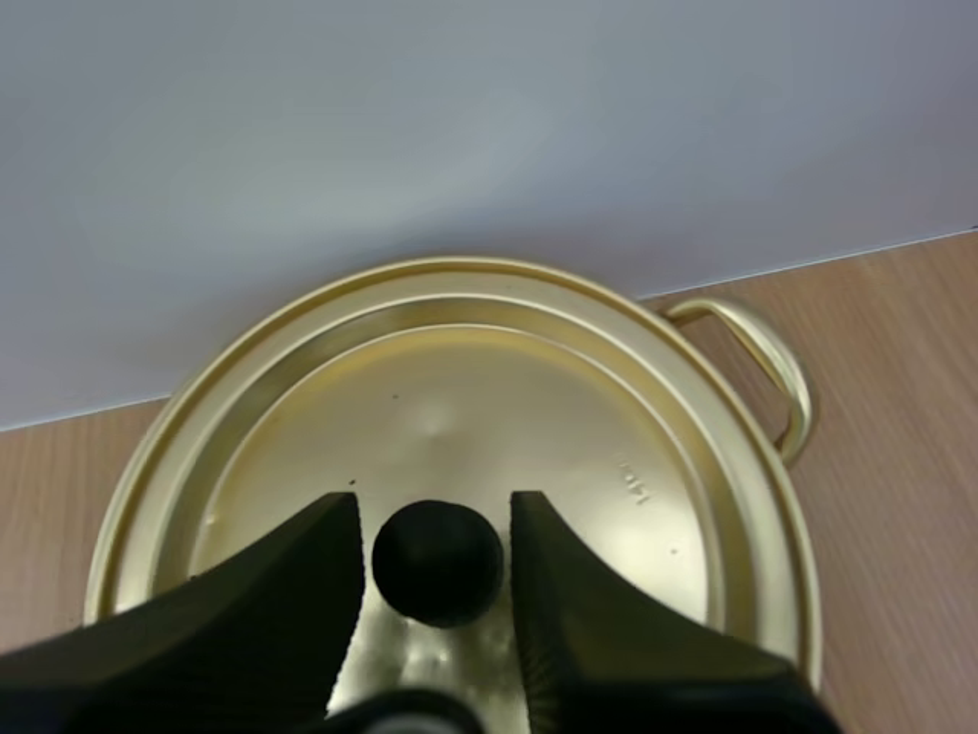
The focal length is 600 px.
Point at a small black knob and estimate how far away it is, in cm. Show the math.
Location: (436, 549)
Edge pixels: (426, 623), (450, 503)
Size in the image = √((450 − 426)² + (623 − 503)²) = 122 px
True size ≈ 2.4 cm
Depth = focal length × true size / size in the image = 600 × 2.4 / 122 = 11.8 cm
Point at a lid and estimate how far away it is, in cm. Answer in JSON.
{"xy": [463, 381], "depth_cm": 16.4}
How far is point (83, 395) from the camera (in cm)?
21.4
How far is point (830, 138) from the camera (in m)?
0.17
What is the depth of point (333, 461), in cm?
15.5
